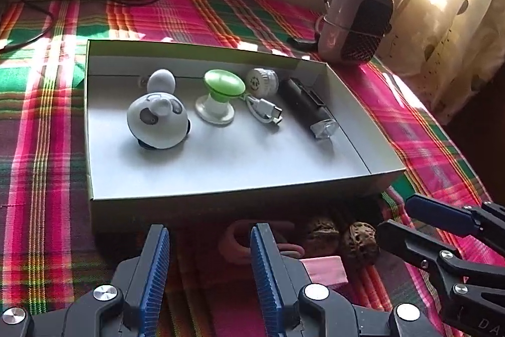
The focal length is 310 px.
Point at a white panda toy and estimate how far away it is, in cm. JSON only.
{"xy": [159, 124], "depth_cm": 20.2}
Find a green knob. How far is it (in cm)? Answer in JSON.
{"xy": [226, 85], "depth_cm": 22.8}
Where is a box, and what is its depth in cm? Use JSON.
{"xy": [237, 169], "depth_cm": 21.8}
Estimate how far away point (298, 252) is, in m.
0.167
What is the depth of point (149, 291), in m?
0.080
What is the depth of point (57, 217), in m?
0.157
